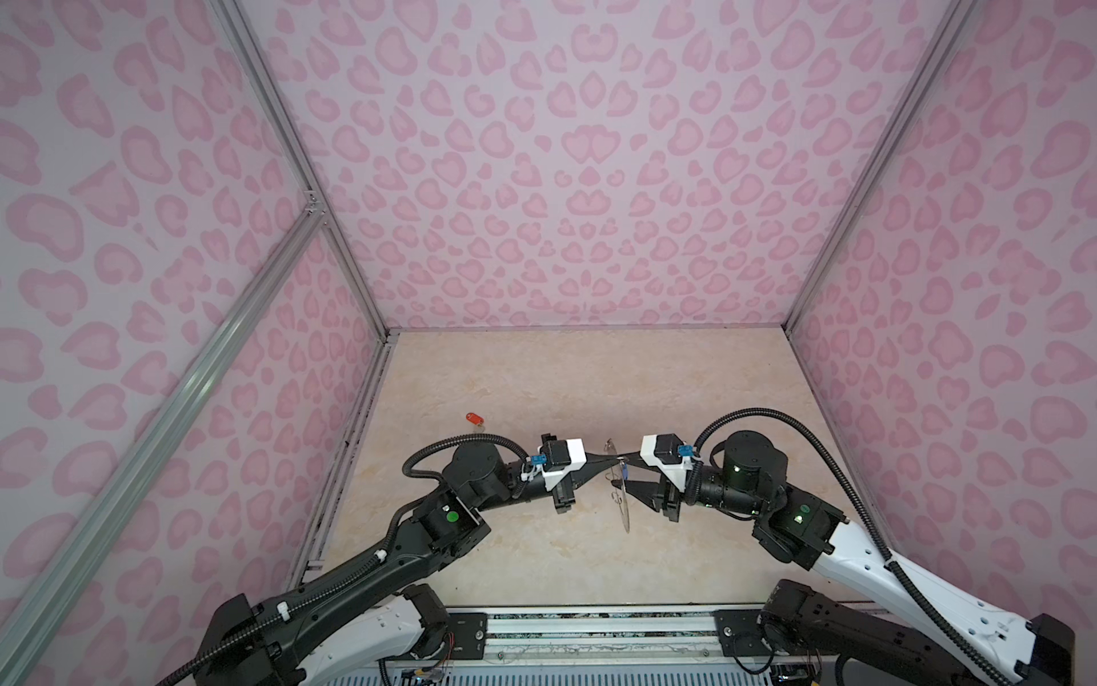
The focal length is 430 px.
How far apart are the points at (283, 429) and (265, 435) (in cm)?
4.2
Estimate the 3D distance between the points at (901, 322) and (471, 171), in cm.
95.2
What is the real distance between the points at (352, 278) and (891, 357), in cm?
126.0
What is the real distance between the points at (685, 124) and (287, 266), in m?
0.819
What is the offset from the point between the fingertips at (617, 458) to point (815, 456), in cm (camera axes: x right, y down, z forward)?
23.1, -2.1, -8.3
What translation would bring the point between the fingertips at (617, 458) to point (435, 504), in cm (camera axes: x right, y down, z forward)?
-24.4, 5.0, -4.3
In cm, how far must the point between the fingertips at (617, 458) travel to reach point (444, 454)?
25.4
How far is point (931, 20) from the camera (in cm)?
72.3
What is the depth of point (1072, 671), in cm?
41.0
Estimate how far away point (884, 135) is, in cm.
85.1
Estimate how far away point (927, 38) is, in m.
0.742
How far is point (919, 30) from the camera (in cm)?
73.5
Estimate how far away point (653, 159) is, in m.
0.907
